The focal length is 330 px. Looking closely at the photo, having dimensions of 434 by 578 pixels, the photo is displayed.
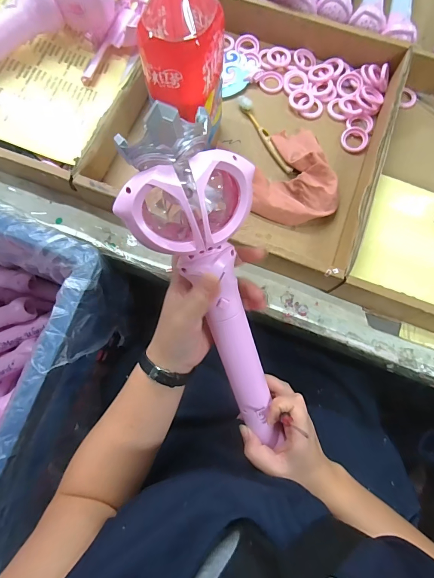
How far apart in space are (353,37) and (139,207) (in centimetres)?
46.8

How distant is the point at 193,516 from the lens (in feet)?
0.736

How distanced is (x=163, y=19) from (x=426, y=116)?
395mm

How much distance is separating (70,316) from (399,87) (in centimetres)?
52.2

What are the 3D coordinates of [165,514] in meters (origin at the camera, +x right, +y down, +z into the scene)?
(-0.035, 0.155, 0.226)

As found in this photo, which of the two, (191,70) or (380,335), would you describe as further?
(380,335)

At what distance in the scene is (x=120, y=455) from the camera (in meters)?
0.321

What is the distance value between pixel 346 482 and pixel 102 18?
64.3 cm

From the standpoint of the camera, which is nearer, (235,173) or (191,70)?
(235,173)

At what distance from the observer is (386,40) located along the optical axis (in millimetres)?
472

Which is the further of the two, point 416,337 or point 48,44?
point 48,44

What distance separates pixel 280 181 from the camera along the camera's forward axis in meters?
0.458

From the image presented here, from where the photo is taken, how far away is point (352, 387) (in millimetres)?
505

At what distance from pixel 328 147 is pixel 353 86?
0.109 m

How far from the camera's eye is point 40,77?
1.448 feet

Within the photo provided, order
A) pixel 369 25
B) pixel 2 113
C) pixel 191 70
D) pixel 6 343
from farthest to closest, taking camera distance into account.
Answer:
pixel 6 343 > pixel 369 25 > pixel 2 113 > pixel 191 70

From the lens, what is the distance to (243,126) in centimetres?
48.0

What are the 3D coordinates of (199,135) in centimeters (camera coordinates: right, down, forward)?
(-1.3, -11.3, 24.4)

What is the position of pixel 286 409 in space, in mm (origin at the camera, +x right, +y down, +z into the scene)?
(71, 123, 335)

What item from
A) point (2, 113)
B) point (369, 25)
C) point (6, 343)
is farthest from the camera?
point (6, 343)

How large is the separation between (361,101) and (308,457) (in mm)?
484

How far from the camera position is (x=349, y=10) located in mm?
493

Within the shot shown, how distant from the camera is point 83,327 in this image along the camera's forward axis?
16.22 inches
